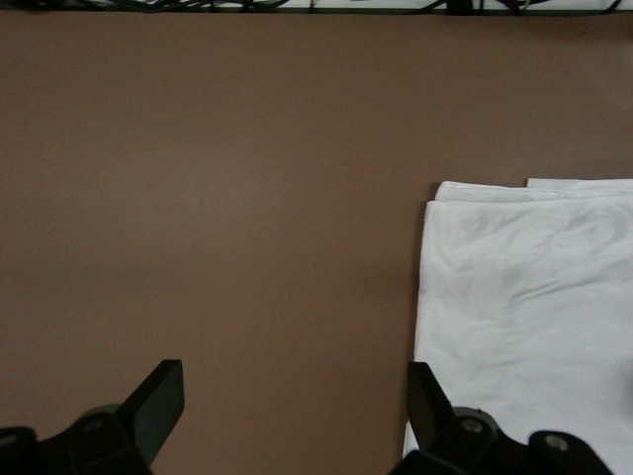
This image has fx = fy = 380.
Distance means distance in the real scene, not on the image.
The spot at pixel (584, 100) and the spot at pixel (240, 311) sit about 20.5 inches from each other.
The spot at pixel (227, 369) and the spot at pixel (399, 402) sit about 9.5 inches from each other.
The spot at pixel (405, 391) and the spot at pixel (224, 293) sit about 11.1 inches from each other.
